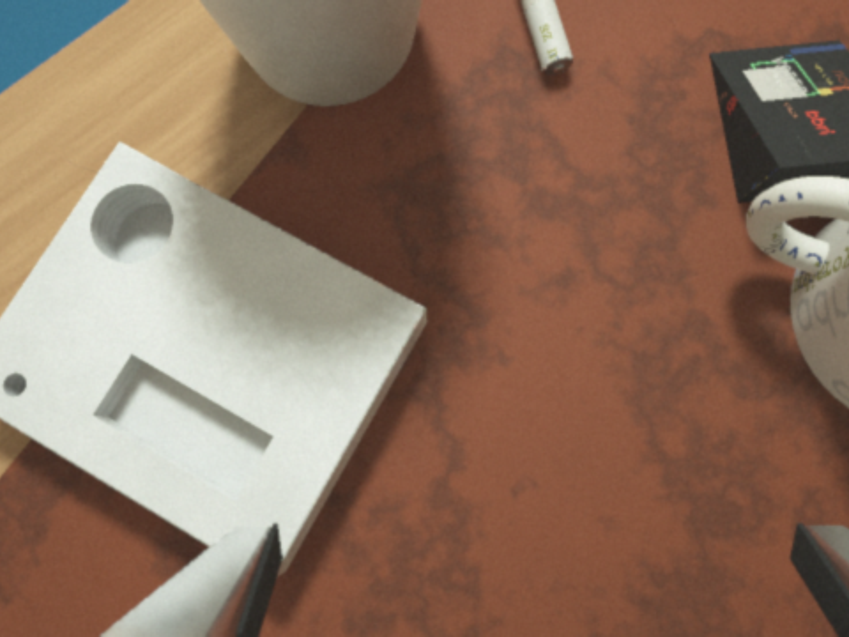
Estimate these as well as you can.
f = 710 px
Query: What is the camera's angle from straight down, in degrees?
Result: 11°
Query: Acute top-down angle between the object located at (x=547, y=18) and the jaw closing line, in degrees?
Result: 76°
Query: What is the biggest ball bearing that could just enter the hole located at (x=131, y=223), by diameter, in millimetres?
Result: 25 mm
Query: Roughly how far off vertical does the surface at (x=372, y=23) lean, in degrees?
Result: 7°
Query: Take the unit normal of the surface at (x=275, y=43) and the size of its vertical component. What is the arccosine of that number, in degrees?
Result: 83°
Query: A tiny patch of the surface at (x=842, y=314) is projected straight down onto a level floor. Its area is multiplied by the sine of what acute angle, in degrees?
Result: 1°
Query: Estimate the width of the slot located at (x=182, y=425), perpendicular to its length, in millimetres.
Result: 20 mm
